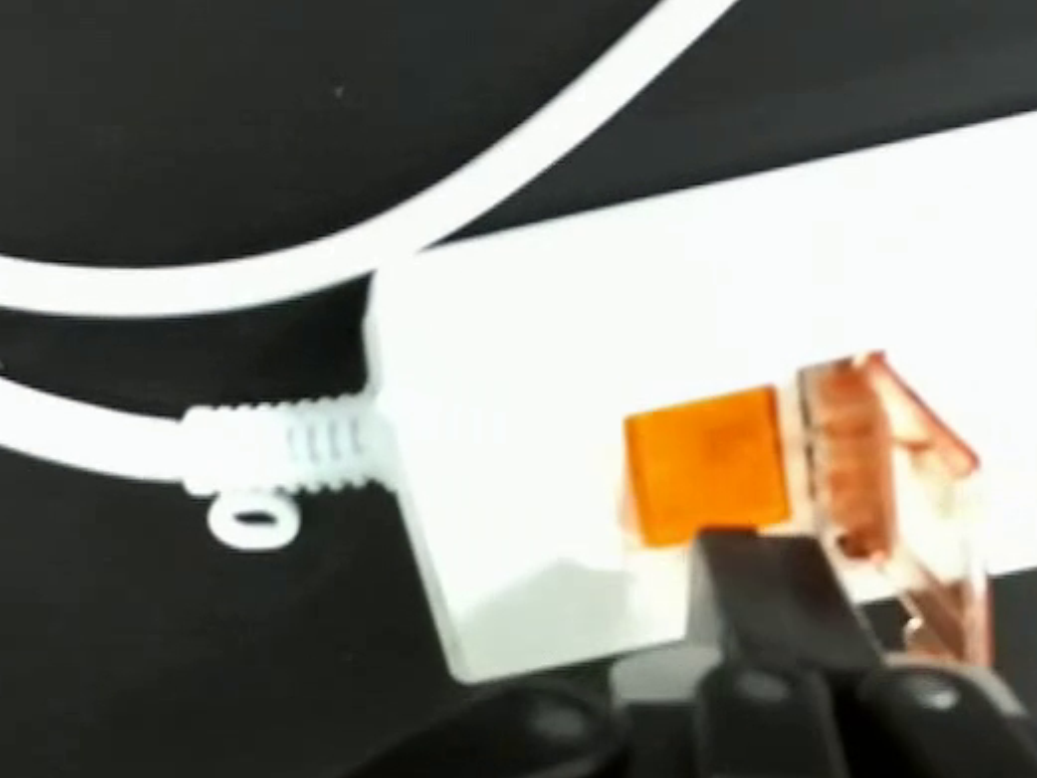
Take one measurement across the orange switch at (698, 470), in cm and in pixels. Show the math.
Real size ≈ 2.0 cm
Edges: (630, 484), (782, 454)
Apparent size = √((782 − 630)² + (484 − 454)²) = 155 px
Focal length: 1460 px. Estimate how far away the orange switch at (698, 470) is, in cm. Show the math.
Distance = focal length × real size / apparent size = 1460 × 2.0 / 155 = 18.8 cm
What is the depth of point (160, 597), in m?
0.235
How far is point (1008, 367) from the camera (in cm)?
18.6
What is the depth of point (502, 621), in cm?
19.2
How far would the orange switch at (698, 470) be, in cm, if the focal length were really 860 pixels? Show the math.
Distance = focal length × real size / apparent size = 860 × 2.0 / 155 = 11.1 cm
